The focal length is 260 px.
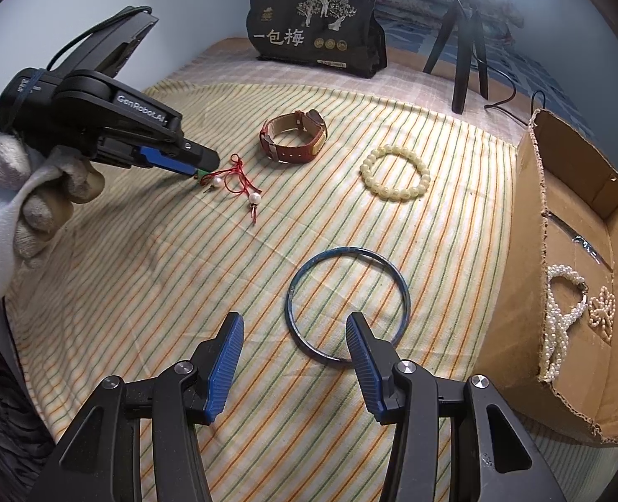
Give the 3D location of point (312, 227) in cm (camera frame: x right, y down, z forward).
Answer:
(0.3, -1.6, 17.0)

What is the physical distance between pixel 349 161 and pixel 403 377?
172mm

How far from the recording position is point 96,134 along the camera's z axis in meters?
0.11

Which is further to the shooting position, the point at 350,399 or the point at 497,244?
the point at 497,244

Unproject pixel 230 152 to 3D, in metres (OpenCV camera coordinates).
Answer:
(-0.073, -0.094, 0.222)

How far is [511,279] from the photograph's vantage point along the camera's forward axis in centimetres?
11.6

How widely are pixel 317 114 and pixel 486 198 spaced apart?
0.16 meters

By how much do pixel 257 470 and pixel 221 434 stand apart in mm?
29

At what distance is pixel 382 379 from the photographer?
2.78 inches

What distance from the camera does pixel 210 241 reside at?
0.17m

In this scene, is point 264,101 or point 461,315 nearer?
point 461,315

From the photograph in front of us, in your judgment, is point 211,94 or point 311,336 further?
point 211,94

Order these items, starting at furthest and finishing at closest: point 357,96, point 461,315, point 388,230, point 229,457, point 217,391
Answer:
point 357,96, point 388,230, point 461,315, point 229,457, point 217,391

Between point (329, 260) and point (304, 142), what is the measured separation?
123 mm

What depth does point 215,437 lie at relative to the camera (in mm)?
109

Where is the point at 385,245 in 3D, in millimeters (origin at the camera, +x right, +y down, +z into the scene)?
(48, -4, 158)

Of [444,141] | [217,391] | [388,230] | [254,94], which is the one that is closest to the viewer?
[217,391]

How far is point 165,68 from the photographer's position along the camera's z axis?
38.4 cm

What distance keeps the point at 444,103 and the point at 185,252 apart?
33.3 centimetres

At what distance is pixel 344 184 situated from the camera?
0.19 meters

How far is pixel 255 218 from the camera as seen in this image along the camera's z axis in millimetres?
178

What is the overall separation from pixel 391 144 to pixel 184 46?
534mm

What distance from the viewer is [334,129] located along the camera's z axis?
0.23 m
